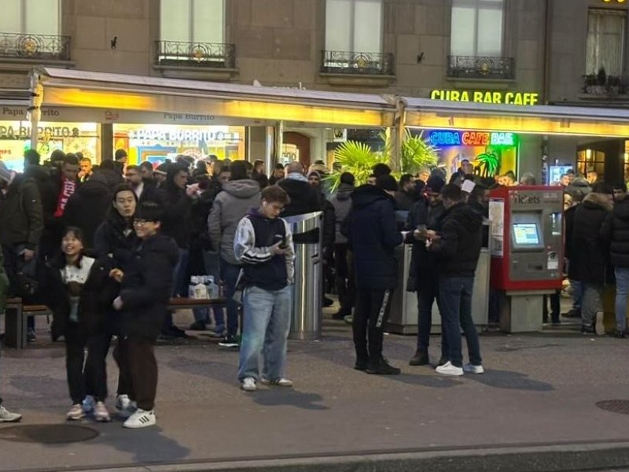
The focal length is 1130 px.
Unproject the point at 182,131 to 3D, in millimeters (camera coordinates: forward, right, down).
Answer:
(22811, -2629, -2083)

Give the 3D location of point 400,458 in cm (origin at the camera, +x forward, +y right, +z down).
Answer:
(756, 58, 148)

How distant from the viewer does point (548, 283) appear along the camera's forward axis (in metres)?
13.0

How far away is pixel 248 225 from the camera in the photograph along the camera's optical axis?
30.9 feet

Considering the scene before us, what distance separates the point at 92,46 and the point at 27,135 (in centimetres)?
264

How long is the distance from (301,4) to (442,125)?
30.9 feet

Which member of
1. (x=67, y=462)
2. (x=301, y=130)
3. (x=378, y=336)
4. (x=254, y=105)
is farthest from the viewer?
(x=301, y=130)

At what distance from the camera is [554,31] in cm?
2931

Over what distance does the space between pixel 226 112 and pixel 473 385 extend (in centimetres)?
809

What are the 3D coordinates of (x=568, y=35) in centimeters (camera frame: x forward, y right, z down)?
(2944, 664, -524)

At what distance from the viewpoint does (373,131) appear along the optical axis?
81.2ft

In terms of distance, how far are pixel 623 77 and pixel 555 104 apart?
92.1 inches

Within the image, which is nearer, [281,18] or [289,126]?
[289,126]

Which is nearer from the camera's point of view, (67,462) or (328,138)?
(67,462)

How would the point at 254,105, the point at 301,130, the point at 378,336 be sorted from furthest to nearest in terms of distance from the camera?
the point at 301,130 > the point at 254,105 > the point at 378,336

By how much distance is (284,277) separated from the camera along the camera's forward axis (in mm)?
9489

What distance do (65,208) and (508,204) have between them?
4885 mm

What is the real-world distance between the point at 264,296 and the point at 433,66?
19.7m

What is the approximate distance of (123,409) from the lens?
8.43 metres

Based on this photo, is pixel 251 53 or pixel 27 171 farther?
pixel 251 53

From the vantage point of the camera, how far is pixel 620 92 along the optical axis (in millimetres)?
29732

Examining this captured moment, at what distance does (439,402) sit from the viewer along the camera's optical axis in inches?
369

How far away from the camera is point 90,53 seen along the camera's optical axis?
25.7 metres
